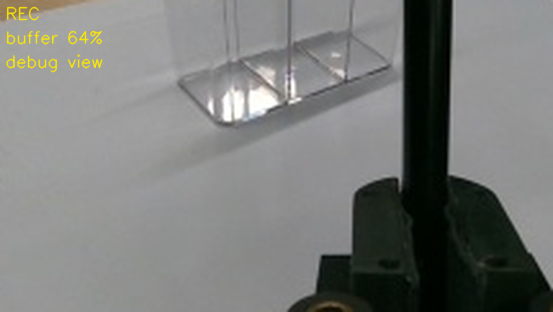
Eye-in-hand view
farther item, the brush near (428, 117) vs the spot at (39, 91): The spot at (39, 91)
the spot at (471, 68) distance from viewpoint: 36.4 cm
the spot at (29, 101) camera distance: 33.2 cm
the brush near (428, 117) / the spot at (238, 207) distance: 19.4 cm
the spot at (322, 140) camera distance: 30.5 cm
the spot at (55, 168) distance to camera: 29.0 cm
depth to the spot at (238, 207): 26.7 cm
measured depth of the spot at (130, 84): 34.6 cm
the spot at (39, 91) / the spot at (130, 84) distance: 4.8 cm
